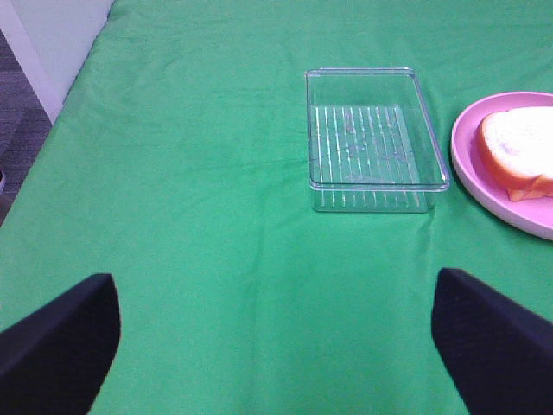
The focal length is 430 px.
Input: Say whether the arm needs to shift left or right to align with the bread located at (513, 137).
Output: right
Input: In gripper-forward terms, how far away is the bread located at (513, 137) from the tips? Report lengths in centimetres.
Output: approx. 35.7 centimetres
